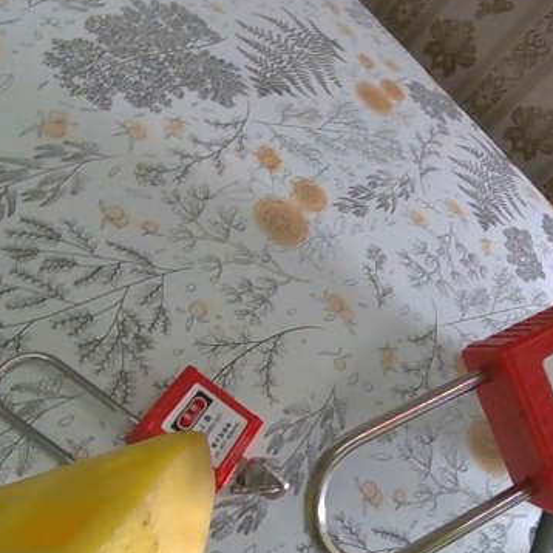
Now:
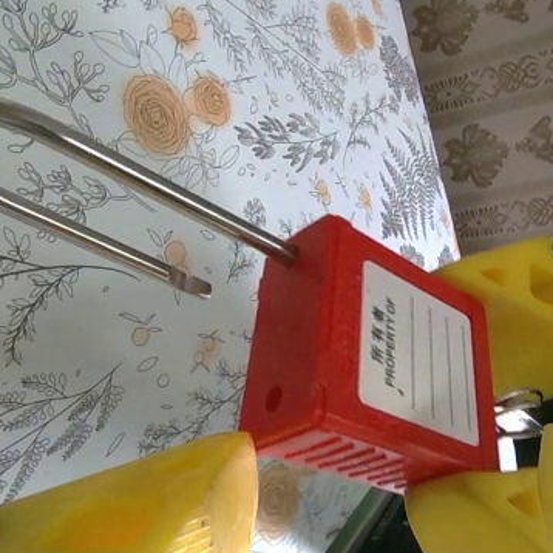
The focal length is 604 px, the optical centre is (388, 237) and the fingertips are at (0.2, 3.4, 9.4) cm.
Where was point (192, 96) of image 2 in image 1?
[296, 198]
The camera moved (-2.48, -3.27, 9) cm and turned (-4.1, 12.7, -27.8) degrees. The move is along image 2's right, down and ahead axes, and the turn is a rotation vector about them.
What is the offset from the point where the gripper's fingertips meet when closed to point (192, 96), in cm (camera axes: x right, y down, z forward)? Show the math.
Same point in image 1: (296, 198)
Lens distortion: small
Without the rotation = (296, 198) rotated by (4.1, -12.7, 27.8) degrees = (198, 78)
Disparity in y = 78 - 96 = -18 px
Pixels from centre = 78 - 237 = -159 px
Depth = (focal length * move down - pixels from centre * move ahead) / disparity = (604 * (-3.27) - (-159) * 9) / (-18) = (-1975.08 - (-1431)) / (-18) = -544.08 / (-18) = 30.2 cm
Right of the camera = (x - centre x) * depth / focal length = (192 - 388) * 30.2 / 604 = -9.8 cm
Down from the camera = (y - centre y) * depth / focal length = (96 - 237) * 30.2 / 604 = -7.0 cm
From the fingertips = (right, down, depth) - fingertips = (-9.8, -7.0, 30.2) - (0.2, 3.4, 9.4) = (-10.0, -10.4, 20.8) cm
Between the fingers? no
